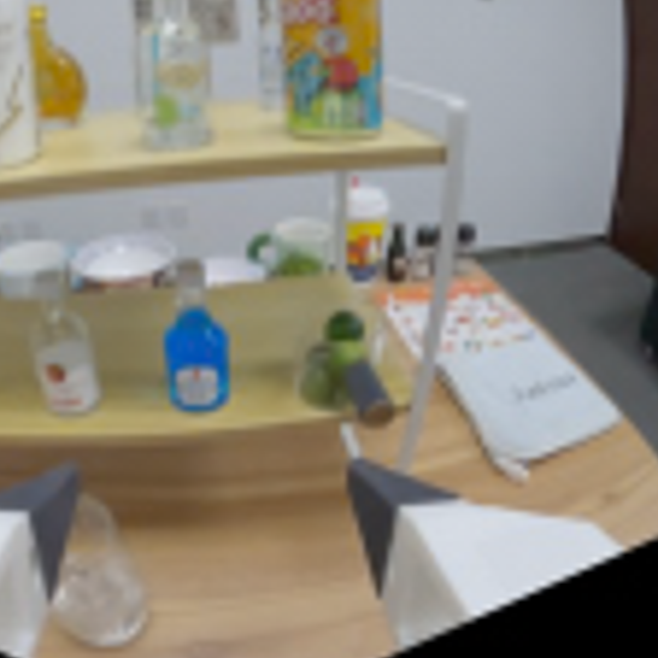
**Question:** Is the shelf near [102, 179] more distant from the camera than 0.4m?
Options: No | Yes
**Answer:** No

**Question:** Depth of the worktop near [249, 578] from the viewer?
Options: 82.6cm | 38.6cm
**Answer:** 38.6cm

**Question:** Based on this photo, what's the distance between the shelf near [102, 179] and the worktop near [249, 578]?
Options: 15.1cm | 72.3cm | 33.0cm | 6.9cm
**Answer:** 33.0cm

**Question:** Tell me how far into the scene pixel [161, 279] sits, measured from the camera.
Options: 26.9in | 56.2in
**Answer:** 26.9in

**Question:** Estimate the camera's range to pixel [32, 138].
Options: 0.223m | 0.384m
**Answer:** 0.223m

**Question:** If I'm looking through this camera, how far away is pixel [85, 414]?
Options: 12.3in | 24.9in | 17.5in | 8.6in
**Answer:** 12.3in

